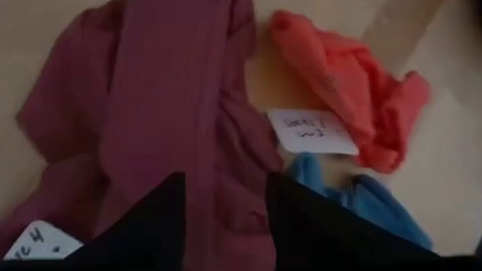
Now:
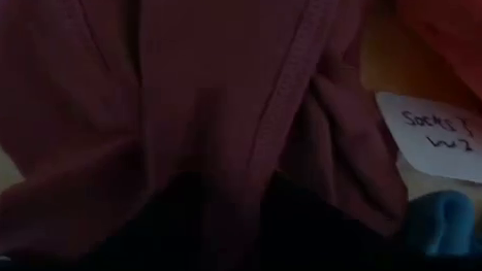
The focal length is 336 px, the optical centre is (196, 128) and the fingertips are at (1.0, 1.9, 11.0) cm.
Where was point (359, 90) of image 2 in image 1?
[245, 105]
